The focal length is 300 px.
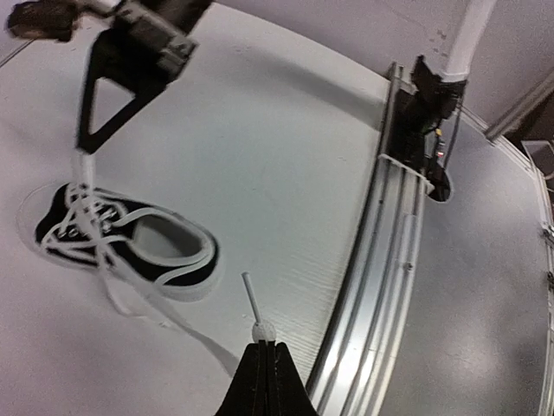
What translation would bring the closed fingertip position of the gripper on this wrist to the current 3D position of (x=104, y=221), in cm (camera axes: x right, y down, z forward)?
(-15.2, -3.5, 14.8)

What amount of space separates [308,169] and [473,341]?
36.8 centimetres

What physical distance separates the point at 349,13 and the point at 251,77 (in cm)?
28.3

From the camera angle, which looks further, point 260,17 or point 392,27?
point 260,17

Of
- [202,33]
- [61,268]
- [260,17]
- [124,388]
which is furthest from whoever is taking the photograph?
[260,17]

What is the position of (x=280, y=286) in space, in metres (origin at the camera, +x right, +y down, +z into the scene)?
(0.012, 0.095, 0.325)

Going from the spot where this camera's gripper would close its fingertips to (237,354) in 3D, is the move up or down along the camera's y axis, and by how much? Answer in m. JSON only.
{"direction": "down", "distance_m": 0.107}

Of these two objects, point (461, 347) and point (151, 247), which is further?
point (461, 347)

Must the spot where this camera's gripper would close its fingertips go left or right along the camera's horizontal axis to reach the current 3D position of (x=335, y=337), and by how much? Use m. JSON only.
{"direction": "right", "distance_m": 0.074}

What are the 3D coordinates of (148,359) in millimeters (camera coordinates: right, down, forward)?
(-123, 159, 254)

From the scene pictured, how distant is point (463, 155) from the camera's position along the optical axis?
51.9 centimetres

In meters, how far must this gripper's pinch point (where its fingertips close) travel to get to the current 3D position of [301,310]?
0.238

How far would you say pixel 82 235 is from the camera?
23.9 centimetres

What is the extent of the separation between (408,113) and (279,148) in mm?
255

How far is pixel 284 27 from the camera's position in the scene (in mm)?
598

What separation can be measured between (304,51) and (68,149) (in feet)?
1.542

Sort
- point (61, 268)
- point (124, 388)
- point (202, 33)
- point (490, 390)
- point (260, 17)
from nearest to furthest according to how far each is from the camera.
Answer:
point (124, 388) < point (61, 268) < point (490, 390) < point (202, 33) < point (260, 17)

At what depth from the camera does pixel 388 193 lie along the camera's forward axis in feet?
1.358

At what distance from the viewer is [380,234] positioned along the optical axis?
37.8 cm

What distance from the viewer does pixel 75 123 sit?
0.350 metres

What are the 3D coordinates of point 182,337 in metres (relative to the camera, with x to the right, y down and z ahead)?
(-0.090, 0.139, 0.274)

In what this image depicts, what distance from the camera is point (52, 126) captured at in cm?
33.8

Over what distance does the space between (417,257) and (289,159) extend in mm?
230

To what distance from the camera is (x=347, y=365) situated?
0.950 ft

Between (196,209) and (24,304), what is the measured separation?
0.238m

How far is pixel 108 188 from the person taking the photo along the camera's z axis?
12.75 inches

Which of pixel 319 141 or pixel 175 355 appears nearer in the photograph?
pixel 175 355
